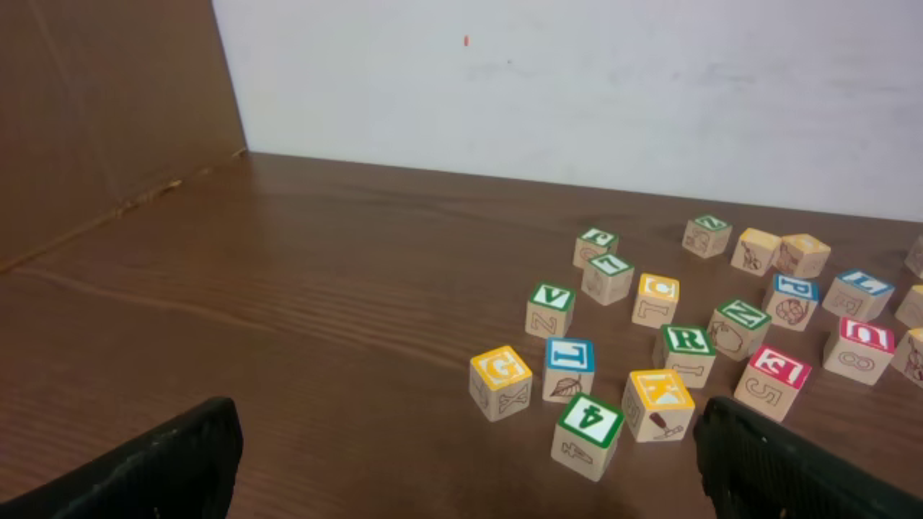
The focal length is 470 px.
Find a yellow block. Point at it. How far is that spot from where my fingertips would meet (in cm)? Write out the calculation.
Where the fingertips would meet: at (460, 425), depth: about 9.5 cm
Yellow block: at (659, 290), depth: about 36.2 cm
Ahead = object depth - fingertip depth = 36.2 - 9.5 = 26.7 cm
Right of the fingertips: about 15.2 cm
Down from the fingertips: about -1.0 cm
Total distance = sqrt(ahead^2 + right^2 + down^2) = sqrt(26.7^2 + 15.2^2 + (-1.0)^2) = 30.7 cm
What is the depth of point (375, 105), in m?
0.626
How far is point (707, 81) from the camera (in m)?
0.508
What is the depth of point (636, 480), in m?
0.261
